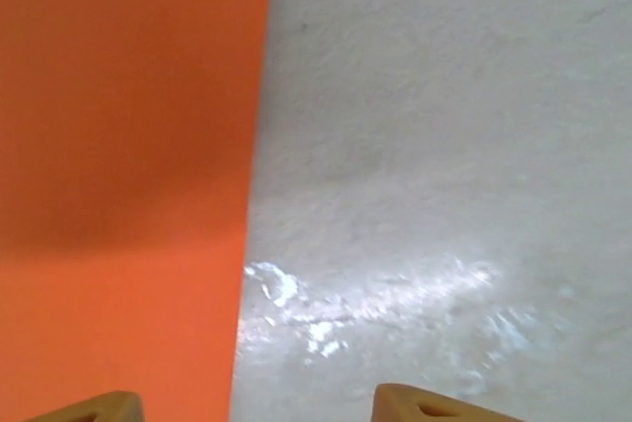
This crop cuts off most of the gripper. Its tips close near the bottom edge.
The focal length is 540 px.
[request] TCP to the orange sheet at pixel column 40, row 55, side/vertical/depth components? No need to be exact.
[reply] Left by 5 centimetres, up by 5 centimetres, forward by 5 centimetres.
